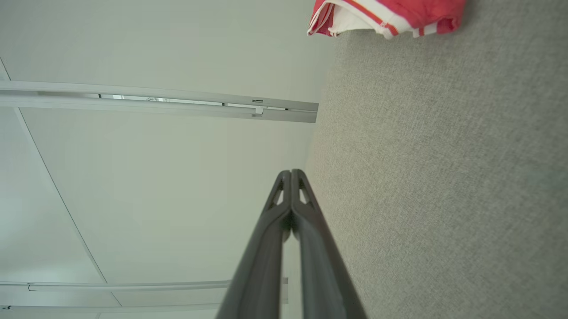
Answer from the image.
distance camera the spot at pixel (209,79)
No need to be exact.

61 centimeters

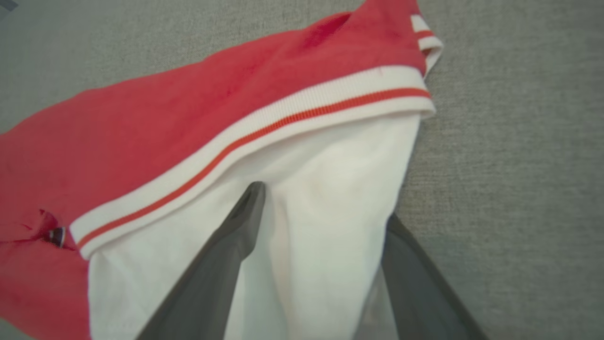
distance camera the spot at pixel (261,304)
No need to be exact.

10 centimeters

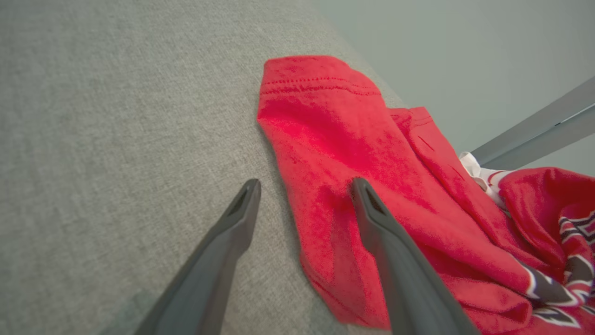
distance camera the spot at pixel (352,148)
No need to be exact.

13 centimeters

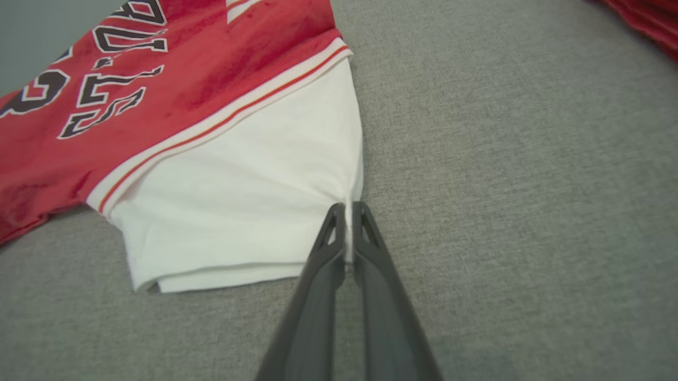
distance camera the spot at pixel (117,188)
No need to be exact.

13 centimeters

